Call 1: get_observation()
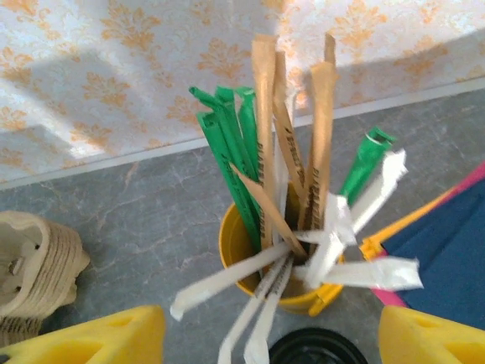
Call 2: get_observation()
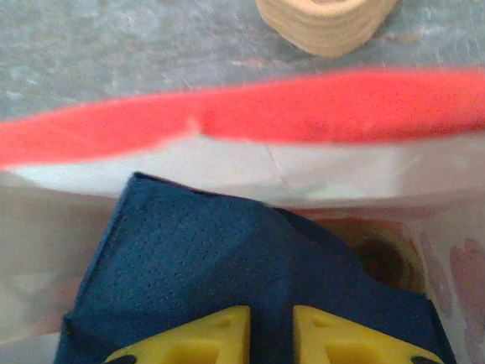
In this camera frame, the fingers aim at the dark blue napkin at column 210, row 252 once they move up.
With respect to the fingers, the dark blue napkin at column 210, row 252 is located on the left.
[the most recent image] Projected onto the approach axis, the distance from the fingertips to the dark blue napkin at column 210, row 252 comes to 0.006 metres.
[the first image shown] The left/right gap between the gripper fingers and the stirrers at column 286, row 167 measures 0.010 metres to the right.
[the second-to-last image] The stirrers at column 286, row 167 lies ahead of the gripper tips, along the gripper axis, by 0.148 metres.
